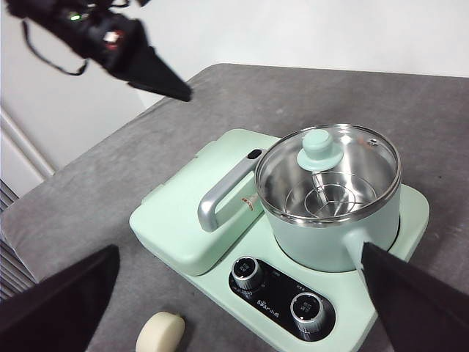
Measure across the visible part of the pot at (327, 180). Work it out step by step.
Real size: about 20.5 cm
Edges: (239, 162), (398, 219)
Size in the image = sqrt((398 - 239)^2 + (219 - 162)^2) = 169 px
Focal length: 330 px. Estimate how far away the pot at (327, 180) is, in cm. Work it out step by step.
Distance from the camera = focal length * real size / size in the image = 330 * 20.5 / 169 = 40.0 cm
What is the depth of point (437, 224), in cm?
43.7
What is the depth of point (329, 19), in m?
0.774
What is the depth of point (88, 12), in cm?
33.8
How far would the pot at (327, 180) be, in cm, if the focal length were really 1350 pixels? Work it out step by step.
Distance from the camera = focal length * real size / size in the image = 1350 * 20.5 / 169 = 163.8 cm
